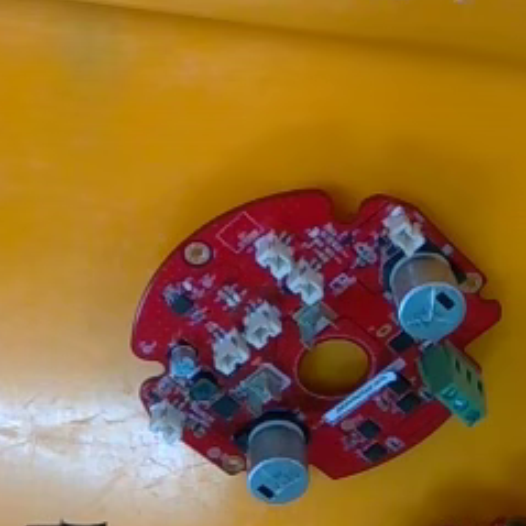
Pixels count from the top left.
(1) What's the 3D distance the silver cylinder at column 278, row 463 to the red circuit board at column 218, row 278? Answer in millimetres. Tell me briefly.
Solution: Looks like 51 mm.
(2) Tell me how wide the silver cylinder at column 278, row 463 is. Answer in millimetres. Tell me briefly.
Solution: Approximately 15 mm.
